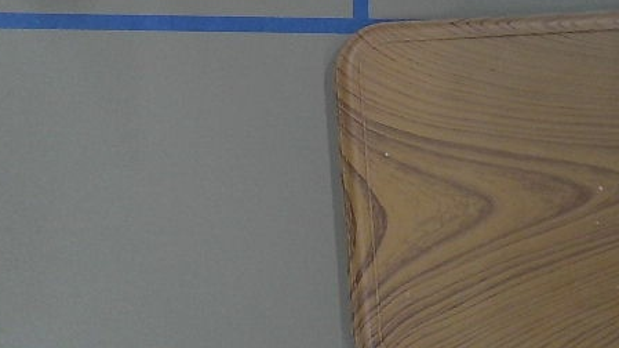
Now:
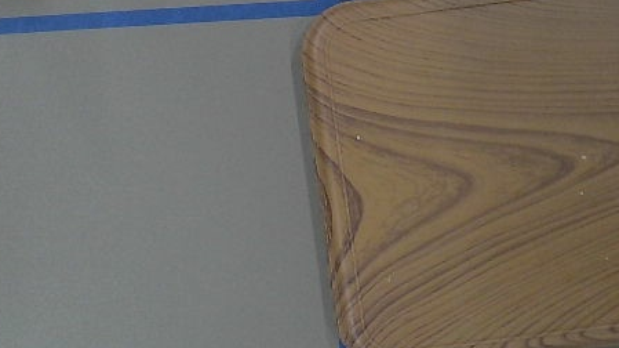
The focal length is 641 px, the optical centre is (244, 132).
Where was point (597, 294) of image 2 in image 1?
[607, 321]
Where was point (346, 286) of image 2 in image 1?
[366, 298]
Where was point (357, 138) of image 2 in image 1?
[385, 155]
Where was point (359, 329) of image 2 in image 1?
[375, 341]
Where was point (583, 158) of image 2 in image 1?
[600, 188]
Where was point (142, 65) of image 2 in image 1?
[179, 69]
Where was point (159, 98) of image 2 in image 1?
[193, 103]
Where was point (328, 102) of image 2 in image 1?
[359, 118]
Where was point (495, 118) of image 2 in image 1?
[519, 144]
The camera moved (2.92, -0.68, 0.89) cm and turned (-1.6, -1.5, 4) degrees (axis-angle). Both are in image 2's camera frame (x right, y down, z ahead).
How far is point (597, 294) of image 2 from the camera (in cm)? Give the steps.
In image 1: (607, 321)
Lens distortion: small
Corrected for the turn = (607, 321) rotated by (1.6, 1.5, -4) degrees = (639, 278)
Disparity in x = 639 − 597 = 42 px
Pixels from centre = 639 − 244 = 395 px
Depth = (focal length × move right − pixels from centre × move ahead) ÷ disparity = (641 × 2.92 − 395 × 0.89) ÷ 42 = (1871.72 − 351.55) ÷ 42 = 1520.17 ÷ 42 = 36.2 cm
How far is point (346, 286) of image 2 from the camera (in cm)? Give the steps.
In image 1: (366, 298)
Lens distortion: small
Corrected for the turn = (366, 298) rotated by (1.6, 1.5, -4) degrees = (393, 270)
Disparity in x = 393 − 346 = 47 px
Pixels from centre = 393 − 244 = 149 px
Depth = (focal length × move right − pixels from centre × move ahead) ÷ disparity = (641 × 2.92 − 149 × 0.89) ÷ 47 = (1871.72 − 132.61) ÷ 47 = 1739.11 ÷ 47 = 37.0 cm
